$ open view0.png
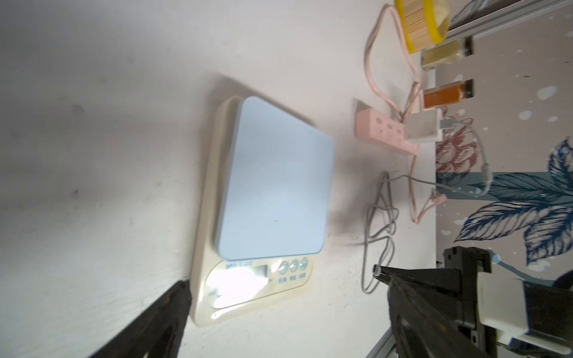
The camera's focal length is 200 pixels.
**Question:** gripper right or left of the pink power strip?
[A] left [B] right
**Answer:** A

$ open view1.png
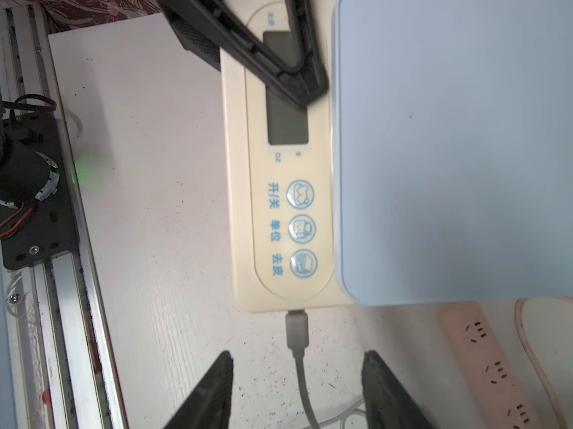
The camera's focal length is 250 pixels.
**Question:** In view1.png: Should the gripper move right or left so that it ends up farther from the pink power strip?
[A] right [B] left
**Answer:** B

